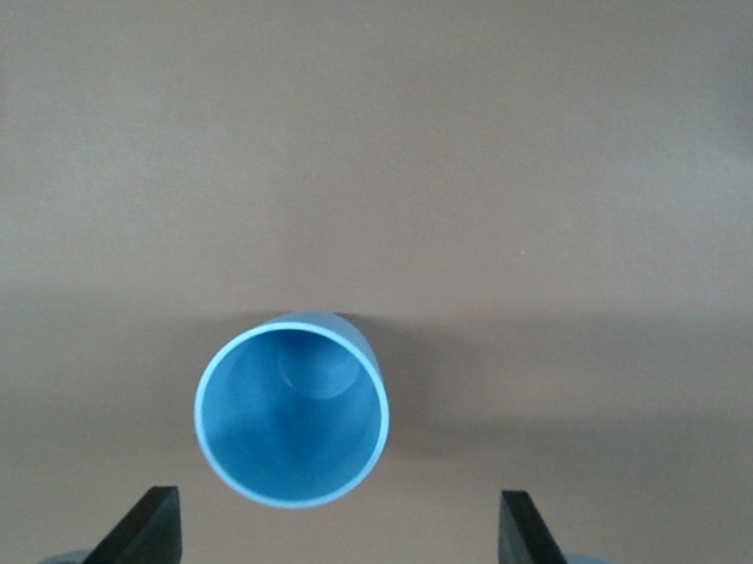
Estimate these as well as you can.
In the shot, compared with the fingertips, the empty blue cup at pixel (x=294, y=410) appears higher.
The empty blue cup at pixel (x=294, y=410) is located 16 centimeters from the end effector's fingertips.
